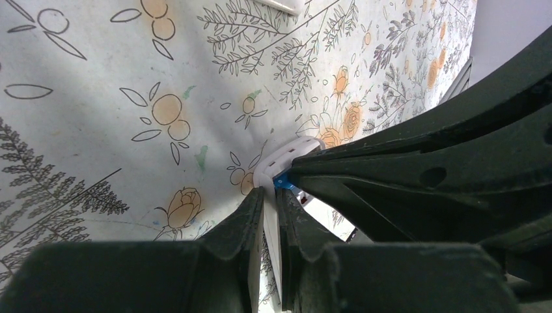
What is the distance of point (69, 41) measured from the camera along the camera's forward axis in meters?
0.082

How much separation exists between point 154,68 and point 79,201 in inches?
2.08

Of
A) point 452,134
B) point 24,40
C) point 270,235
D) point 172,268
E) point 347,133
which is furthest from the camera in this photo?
point 347,133

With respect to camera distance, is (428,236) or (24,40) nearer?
(24,40)

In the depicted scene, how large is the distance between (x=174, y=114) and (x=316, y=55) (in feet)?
0.327

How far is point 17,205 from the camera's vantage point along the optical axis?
0.267 feet

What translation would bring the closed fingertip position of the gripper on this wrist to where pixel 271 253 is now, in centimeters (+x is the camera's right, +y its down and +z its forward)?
(-0.2, 4.0, 2.4)

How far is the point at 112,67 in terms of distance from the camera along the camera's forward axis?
0.092m

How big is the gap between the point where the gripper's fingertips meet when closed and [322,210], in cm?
8.7

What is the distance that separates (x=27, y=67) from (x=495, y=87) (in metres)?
0.141

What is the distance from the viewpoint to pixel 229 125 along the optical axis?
0.439 ft

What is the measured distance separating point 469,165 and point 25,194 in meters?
0.131

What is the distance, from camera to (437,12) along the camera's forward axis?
0.329 meters

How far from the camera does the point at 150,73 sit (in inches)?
3.97

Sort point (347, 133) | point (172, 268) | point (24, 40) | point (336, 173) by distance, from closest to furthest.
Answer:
1. point (172, 268)
2. point (24, 40)
3. point (336, 173)
4. point (347, 133)

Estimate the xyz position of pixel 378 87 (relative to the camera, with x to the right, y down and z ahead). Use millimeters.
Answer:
(91, -65, 251)

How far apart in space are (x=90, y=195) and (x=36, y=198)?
0.014 meters

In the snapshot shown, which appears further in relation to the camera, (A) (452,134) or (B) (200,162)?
(B) (200,162)

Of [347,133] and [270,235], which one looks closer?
[270,235]

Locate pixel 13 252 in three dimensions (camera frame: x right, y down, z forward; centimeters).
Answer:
(-7.9, 2.8, 8.3)

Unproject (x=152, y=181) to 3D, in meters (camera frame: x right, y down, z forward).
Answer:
(-0.050, 0.009, 0.111)

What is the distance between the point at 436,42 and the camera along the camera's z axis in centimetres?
35.3

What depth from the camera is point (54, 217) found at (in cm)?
8.9

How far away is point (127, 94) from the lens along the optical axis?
97 mm

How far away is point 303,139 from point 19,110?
133 mm

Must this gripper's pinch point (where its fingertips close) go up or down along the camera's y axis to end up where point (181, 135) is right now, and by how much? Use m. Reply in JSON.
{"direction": "up", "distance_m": 0.028}

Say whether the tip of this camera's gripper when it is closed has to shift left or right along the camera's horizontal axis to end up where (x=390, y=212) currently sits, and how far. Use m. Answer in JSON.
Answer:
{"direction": "right", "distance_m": 0.050}
